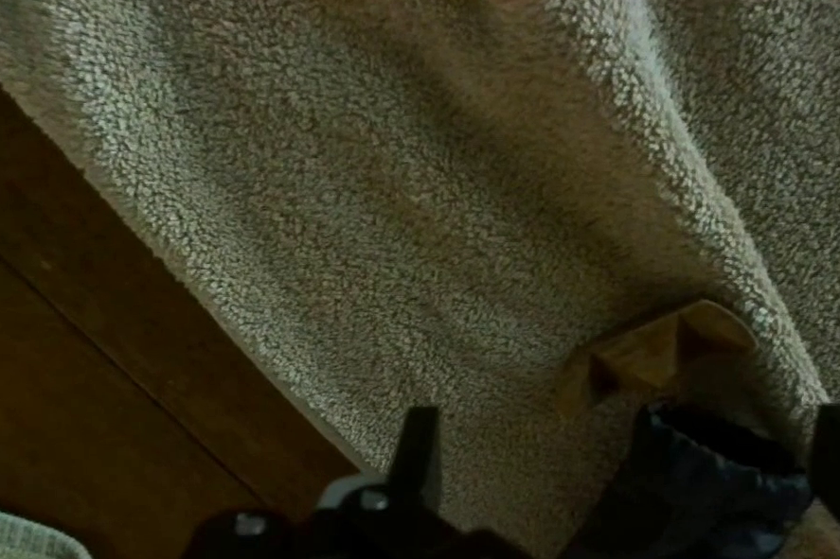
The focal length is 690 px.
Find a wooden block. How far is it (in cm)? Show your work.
Pixel: (648, 358)
Endpoints: (554, 391), (744, 321)
Apparent size = sqrt((744 - 554)^2 + (391 - 321)^2) = 202 px
Physical size: about 7.4 cm
Depth = focal length * physical size / apparent size = 690 * 7.4 / 202 = 25.3 cm
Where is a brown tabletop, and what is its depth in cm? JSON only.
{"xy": [12, 397], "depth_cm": 29.1}
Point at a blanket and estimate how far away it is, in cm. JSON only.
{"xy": [477, 236], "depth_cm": 25.6}
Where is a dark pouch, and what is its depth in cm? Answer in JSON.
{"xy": [684, 507], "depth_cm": 24.3}
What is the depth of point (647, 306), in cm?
27.0
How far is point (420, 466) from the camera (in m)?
0.128
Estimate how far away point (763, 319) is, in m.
0.247
